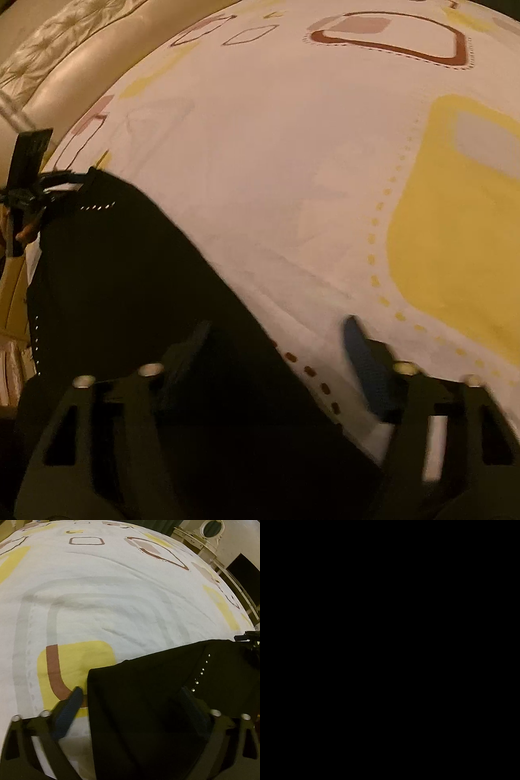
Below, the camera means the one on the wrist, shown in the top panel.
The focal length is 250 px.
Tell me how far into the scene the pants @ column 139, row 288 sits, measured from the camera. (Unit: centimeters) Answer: around 15.7 cm
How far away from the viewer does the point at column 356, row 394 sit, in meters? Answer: around 0.107 m
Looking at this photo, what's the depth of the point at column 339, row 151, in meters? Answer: around 0.164 m
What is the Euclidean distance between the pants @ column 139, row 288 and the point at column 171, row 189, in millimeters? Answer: around 105 mm
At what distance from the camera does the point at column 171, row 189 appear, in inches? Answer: around 8.6 in
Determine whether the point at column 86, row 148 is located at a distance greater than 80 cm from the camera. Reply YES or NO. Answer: NO
